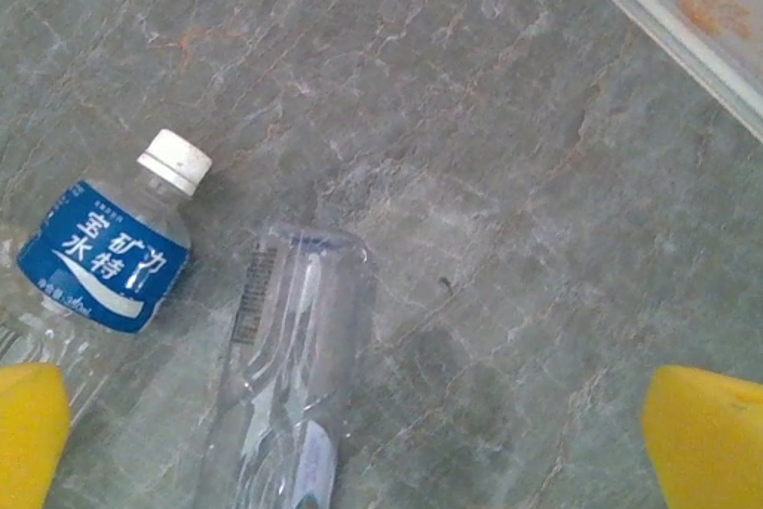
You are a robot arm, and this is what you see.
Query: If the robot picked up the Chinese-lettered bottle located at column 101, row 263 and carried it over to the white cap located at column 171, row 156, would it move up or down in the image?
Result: Up.
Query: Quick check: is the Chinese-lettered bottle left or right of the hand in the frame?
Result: Left.
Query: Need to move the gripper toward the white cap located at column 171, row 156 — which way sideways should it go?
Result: Left.
